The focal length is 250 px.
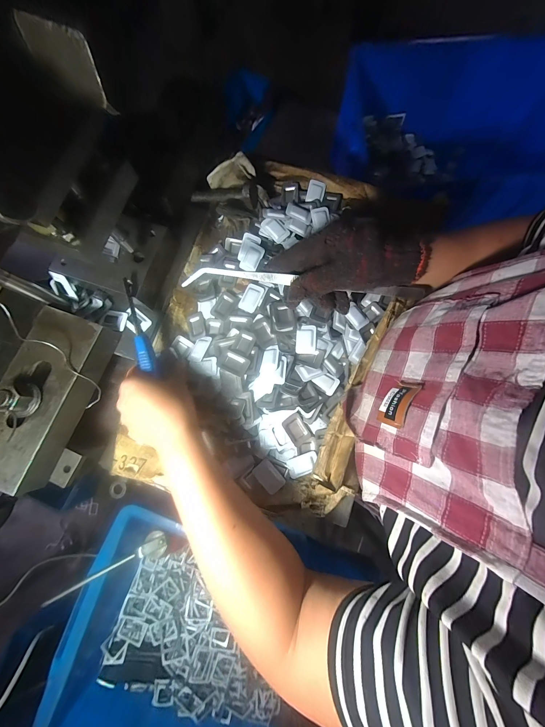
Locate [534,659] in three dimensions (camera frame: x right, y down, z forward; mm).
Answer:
(127, 143, 123)

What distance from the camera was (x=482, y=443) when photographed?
0.549 feet

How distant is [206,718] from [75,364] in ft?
2.12

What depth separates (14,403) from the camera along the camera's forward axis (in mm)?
267

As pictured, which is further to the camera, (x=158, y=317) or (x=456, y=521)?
(x=158, y=317)

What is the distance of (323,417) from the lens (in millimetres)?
337

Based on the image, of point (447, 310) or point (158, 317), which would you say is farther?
point (158, 317)

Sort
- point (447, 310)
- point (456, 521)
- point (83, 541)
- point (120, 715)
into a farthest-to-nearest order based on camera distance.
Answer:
point (83, 541)
point (120, 715)
point (447, 310)
point (456, 521)

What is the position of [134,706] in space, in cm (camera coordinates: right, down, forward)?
(-23.2, 57.6, 42.8)

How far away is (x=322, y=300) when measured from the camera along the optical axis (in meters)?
0.30

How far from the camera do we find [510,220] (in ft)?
1.00

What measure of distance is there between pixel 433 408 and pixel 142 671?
0.66 meters

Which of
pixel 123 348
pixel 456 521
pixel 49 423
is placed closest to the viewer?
pixel 456 521

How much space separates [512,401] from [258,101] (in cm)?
145.2

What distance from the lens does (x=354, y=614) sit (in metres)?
0.19

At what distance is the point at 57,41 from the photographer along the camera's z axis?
99 millimetres

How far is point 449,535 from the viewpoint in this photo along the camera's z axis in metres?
0.17

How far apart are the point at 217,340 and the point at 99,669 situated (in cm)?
61.9

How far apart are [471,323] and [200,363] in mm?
292

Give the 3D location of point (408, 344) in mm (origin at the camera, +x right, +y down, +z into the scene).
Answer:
(140, -20, 262)

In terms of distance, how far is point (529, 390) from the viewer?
0.540 feet

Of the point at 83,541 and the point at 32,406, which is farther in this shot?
the point at 83,541

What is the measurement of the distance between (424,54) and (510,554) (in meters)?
0.84
